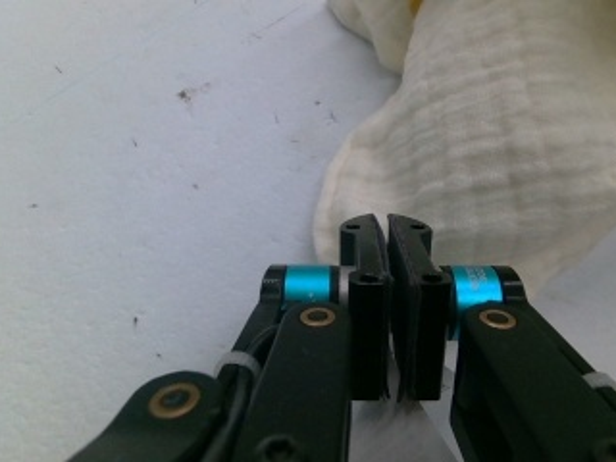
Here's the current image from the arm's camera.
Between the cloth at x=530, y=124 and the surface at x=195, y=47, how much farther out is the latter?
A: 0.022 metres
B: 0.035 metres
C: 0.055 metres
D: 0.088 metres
D
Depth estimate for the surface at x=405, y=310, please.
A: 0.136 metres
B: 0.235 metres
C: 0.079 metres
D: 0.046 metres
C
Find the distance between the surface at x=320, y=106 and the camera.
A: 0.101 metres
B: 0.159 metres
B
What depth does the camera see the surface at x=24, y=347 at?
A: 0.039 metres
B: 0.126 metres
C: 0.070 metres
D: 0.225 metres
B
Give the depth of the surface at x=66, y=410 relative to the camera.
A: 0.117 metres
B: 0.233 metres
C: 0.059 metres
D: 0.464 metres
A
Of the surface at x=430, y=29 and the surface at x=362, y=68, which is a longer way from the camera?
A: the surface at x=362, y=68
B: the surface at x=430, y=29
A
